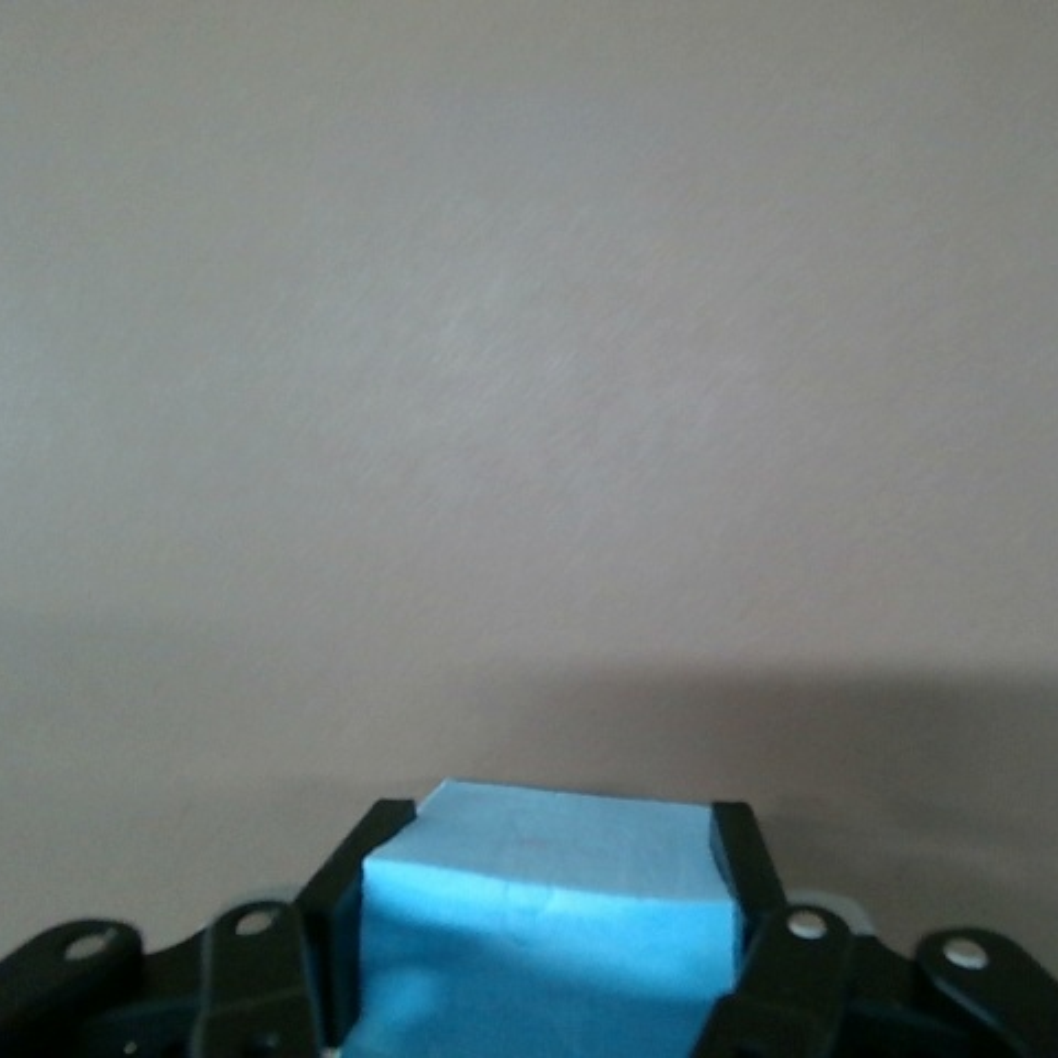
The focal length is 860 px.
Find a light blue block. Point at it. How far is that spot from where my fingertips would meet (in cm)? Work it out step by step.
Where the fingertips would meet: pixel (566, 843), depth ≈ 16.4 cm
Light blue block: pixel (541, 924), depth ≈ 12.0 cm
Forward = object depth - fingertip depth = 12.0 - 16.4 = -4.4 cm
Right of the fingertips ≈ -0.1 cm
Down from the fingertips ≈ -0.4 cm
Distance = √(forward² + right² + down²) = √((-4.4)² + (-0.1)² + (-0.4)²) = 4.4 cm
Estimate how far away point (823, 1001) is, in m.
0.10
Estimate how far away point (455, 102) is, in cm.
18.2
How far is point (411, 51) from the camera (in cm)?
18.4
